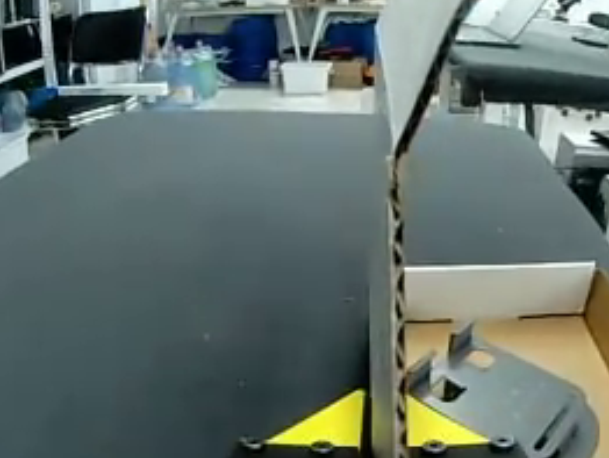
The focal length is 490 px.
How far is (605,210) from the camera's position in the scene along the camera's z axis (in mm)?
1532

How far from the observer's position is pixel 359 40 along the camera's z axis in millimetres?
4228

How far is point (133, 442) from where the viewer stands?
219mm

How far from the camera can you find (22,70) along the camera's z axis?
9.515ft

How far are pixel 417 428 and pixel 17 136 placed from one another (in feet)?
10.738

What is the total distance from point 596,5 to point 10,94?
4669 millimetres

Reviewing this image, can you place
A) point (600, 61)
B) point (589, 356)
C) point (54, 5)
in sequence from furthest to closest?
1. point (54, 5)
2. point (600, 61)
3. point (589, 356)

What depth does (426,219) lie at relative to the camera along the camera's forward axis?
40.7 centimetres

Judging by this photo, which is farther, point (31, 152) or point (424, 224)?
point (31, 152)

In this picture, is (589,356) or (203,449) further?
(589,356)

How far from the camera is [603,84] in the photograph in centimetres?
111.1

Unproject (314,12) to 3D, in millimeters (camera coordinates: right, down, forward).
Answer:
(48, -1956, 4160)

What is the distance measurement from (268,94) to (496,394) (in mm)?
4062

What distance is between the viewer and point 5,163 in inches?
100.81

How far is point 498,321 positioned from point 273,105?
3.547 metres

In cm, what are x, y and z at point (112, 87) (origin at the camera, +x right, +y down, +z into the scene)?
(-59.7, -42.3, 138.1)

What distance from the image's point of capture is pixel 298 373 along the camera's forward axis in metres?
0.260

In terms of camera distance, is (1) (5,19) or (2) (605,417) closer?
(2) (605,417)

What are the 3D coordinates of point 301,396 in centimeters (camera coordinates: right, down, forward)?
(-0.4, 8.7, 24.6)

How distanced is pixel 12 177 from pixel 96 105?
851 millimetres

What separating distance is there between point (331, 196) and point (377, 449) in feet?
1.233

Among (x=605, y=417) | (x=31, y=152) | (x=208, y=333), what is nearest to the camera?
(x=605, y=417)

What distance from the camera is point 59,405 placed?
238mm
